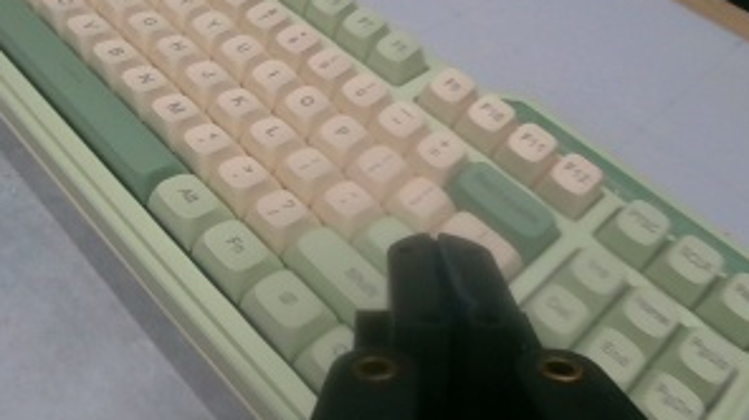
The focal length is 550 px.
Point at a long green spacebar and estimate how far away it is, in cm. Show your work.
Location: (122, 142)
Edges: (56, 107), (94, 73)
Apparent span = sqrt((94 - 56)**2 + (107 - 73)**2) = 51 px
Actual span ~ 1.7 cm
Depth = focal length * actual span / apparent span = 550 * 1.7 / 51 = 18.3 cm
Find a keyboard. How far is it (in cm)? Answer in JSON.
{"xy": [261, 137], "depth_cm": 18.3}
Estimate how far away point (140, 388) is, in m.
0.158
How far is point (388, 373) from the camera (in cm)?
7.2
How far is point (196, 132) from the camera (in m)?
0.180
